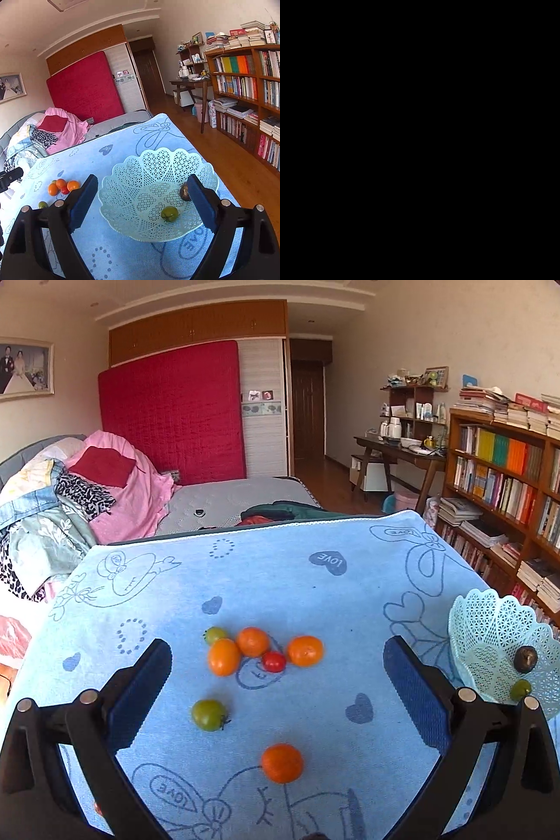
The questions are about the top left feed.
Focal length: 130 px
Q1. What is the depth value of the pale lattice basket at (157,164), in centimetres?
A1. 30.9 centimetres.

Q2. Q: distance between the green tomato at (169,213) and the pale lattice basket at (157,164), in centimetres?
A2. 13.7 centimetres.

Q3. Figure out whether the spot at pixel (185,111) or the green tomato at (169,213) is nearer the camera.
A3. The green tomato at (169,213).

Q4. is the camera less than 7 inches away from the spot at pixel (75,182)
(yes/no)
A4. No.

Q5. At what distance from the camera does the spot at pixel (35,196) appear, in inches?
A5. 13.8 inches.

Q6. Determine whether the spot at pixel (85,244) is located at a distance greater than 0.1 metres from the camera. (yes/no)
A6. Yes.

